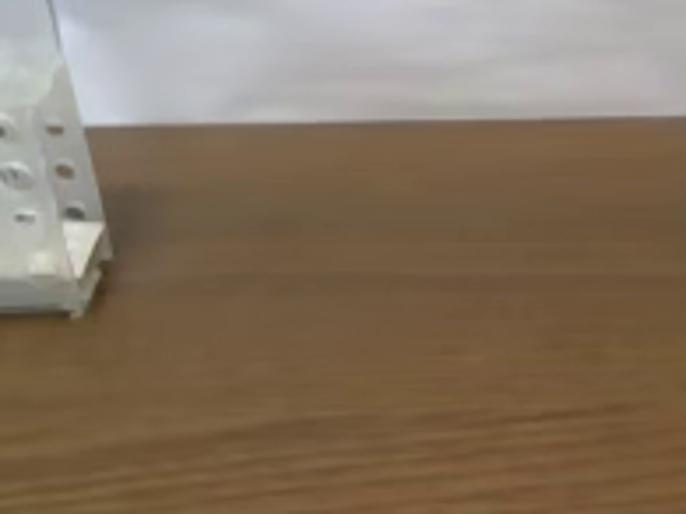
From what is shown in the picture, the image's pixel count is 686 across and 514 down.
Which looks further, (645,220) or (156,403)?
(645,220)

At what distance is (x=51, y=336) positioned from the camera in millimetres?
482

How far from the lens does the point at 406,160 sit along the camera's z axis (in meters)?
0.594

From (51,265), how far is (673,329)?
244mm

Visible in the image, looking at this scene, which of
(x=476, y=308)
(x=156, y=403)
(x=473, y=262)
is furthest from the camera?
(x=473, y=262)

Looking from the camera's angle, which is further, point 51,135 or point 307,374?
point 51,135

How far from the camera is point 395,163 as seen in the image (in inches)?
23.40

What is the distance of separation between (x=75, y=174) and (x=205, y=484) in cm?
15.6

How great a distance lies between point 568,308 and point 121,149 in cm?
26.9

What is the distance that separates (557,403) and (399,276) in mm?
112

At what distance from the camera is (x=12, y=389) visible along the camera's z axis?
1.488ft

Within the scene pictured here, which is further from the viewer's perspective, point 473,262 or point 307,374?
point 473,262

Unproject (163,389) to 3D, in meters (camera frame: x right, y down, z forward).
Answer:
(-0.061, 0.048, 0.442)

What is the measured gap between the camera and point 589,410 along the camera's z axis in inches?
15.78

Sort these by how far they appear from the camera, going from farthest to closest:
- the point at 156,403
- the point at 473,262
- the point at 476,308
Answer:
the point at 473,262 > the point at 476,308 > the point at 156,403

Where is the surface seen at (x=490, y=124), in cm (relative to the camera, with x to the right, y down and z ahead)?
(8.0, -7.1, 62.6)

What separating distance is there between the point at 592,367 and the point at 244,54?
0.956ft

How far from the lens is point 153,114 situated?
657mm

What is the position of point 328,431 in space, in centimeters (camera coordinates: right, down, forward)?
(-0.3, 6.0, 40.9)

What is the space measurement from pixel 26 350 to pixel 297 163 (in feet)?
0.583

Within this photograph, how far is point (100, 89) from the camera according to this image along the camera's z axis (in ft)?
2.144

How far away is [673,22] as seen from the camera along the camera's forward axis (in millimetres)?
594

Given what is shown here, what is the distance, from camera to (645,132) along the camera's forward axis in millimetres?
603
